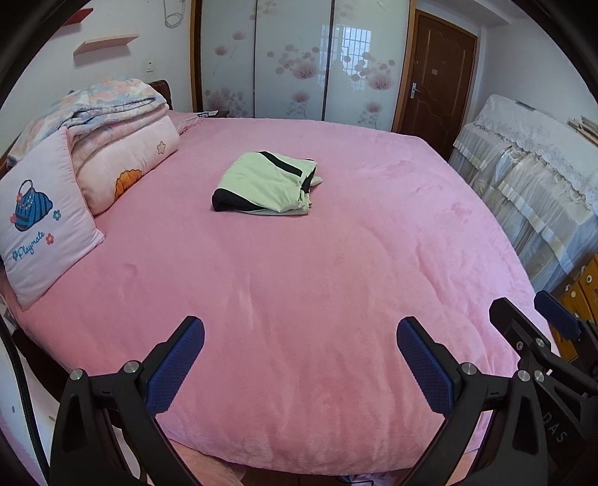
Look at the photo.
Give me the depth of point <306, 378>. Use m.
Roughly 0.31 meters from the viewpoint.

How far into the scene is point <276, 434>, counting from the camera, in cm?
25 centimeters.

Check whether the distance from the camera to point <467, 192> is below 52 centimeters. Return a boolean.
False

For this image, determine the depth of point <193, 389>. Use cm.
The camera is 28 centimeters from point <193, 389>.

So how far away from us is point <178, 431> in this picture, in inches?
About 9 inches from the camera.

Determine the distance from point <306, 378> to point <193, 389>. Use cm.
About 18 centimeters, straight-line.

